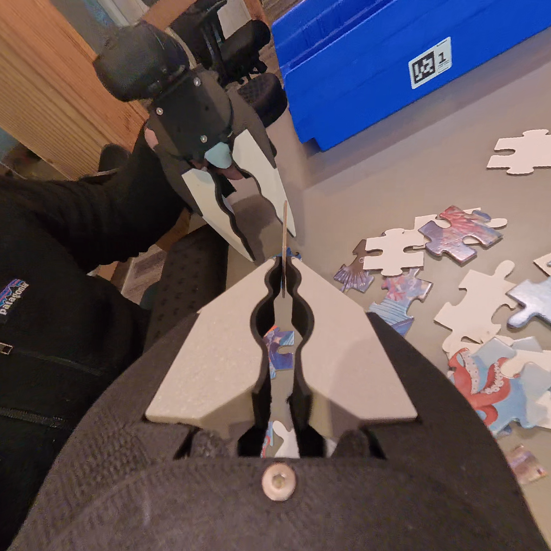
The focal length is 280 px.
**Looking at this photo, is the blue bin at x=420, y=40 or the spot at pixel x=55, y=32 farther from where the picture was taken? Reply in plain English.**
Checking the blue bin at x=420, y=40 against the spot at pixel x=55, y=32, the farther from the camera turns out to be the spot at pixel x=55, y=32.

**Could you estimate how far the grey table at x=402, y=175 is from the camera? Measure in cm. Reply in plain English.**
The estimated depth of the grey table at x=402, y=175 from the camera is 28 cm.

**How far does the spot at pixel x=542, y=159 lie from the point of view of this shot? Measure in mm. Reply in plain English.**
Relative to the camera, the spot at pixel x=542, y=159 sits at a depth of 216 mm.

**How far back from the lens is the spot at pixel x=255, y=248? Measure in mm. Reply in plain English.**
The depth of the spot at pixel x=255, y=248 is 341 mm.

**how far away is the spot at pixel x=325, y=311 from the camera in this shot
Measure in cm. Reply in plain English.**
Relative to the camera, the spot at pixel x=325, y=311 sits at a depth of 9 cm.

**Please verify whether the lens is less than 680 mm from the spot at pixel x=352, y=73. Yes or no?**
yes

